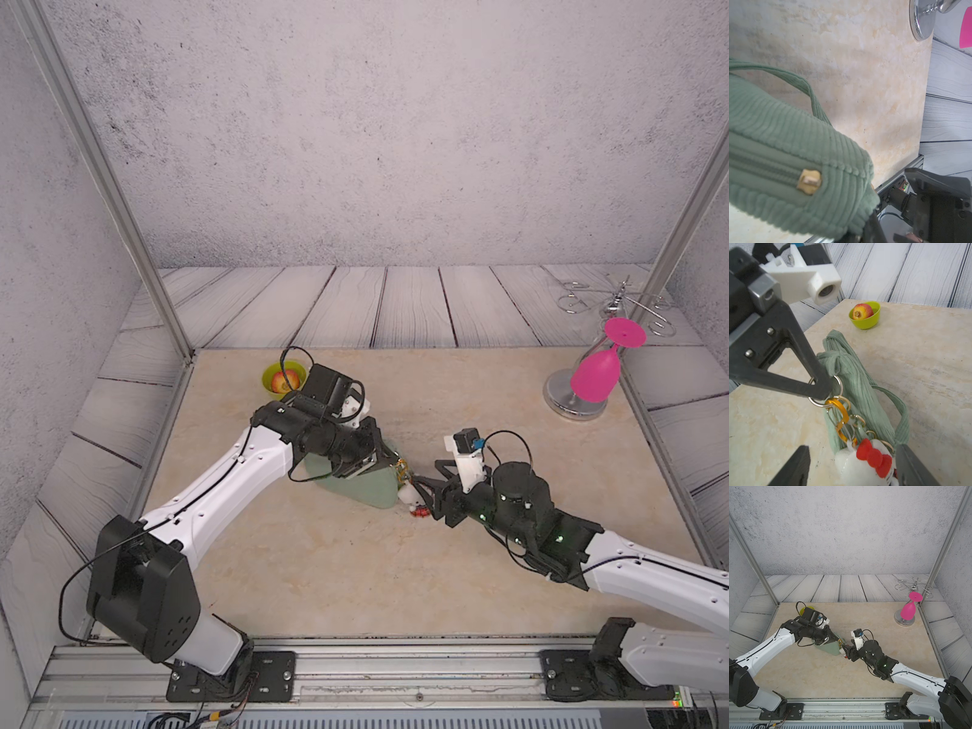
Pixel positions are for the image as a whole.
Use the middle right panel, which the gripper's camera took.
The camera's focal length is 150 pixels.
Prompt: tcp to the bowl located at (866, 324) along the approach axis, how far
Roughly is fine.
Response: Around 0.41 m.

Prompt: Would you say the bowl located at (866, 324) is left or right of the gripper?
Response: Right.

